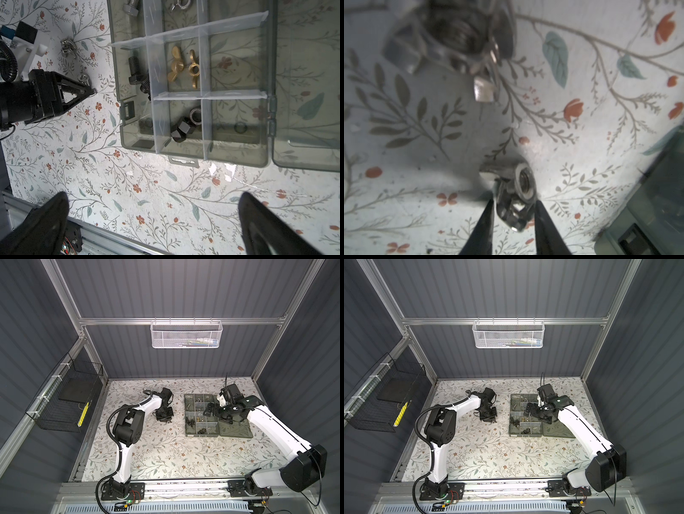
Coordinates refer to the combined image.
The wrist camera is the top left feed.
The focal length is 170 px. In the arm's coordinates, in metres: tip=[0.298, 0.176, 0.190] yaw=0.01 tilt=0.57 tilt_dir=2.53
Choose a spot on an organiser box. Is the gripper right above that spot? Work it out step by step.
Organiser box: pixel (235, 159)
Spot straight below the gripper: (201, 133)
Gap right in the image ≈ 0.039 m
Gap up in the image ≈ -0.027 m
Image right, in the arm's axes = (cos(yaw), sin(yaw)) = (cos(0.01), sin(0.01)) = (1.000, 0.010)
Image up, in the arm's axes = (-sin(yaw), cos(yaw)) = (-0.010, 1.000)
Move = gap right × image right + gap up × image up = 0.039 × (1.000, 0.010) + (-0.027) × (-0.010, 1.000) = (0.039, -0.027) m
Target = tip + move = (0.298, 0.176) + (0.039, -0.027) = (0.337, 0.149) m
Length of the move = √(0.039² + (-0.027)²) = 0.047 m
Lined up (within 0.02 m)? 0.047 ≥ 0.02, so no
